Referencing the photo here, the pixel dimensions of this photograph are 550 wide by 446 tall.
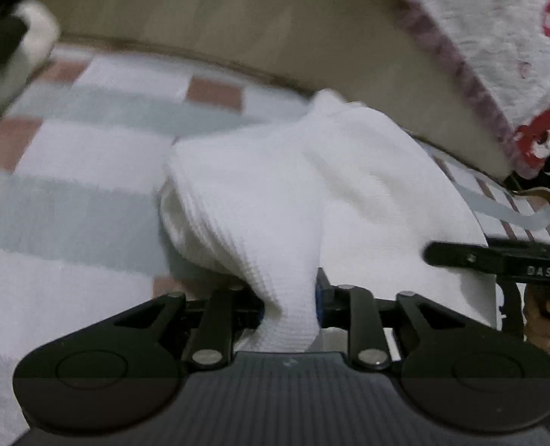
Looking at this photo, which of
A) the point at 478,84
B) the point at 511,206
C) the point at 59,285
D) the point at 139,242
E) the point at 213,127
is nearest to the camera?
the point at 59,285

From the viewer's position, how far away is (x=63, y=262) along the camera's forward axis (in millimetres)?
142

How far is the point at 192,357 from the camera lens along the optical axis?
0.064 metres

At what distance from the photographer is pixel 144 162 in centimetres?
21.1

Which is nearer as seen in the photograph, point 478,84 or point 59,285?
point 59,285

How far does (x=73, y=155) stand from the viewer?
0.186 metres

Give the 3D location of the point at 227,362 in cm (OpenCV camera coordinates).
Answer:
(-1.2, 3.5, 6.4)

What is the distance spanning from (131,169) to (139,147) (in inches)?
1.06

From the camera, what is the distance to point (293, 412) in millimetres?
47

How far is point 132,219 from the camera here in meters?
0.180

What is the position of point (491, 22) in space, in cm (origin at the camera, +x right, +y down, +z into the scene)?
(34.8, -33.0, 26.5)

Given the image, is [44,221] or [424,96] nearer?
[44,221]

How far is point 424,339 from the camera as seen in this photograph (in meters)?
0.065

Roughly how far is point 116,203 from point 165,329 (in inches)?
5.57

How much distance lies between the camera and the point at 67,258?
14.5 cm

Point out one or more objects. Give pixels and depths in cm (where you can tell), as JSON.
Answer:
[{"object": "white waffle-knit garment", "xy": [285, 203]}, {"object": "checked bed cover", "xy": [77, 157], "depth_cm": 18.6}, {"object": "pink hem", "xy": [469, 84], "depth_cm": 37.2}]

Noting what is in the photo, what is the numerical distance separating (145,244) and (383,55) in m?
0.411

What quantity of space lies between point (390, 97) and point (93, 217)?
457mm
